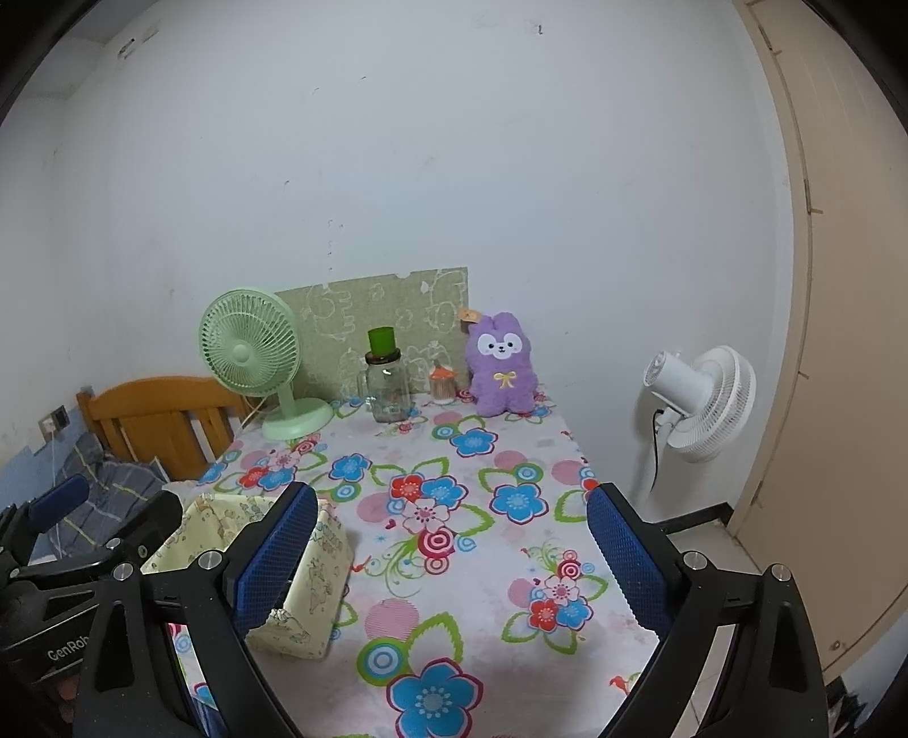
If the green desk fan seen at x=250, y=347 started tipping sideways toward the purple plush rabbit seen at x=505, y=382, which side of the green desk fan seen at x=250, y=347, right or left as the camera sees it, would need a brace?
Right.
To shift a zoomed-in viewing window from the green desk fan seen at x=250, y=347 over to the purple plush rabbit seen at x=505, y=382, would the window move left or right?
Right.
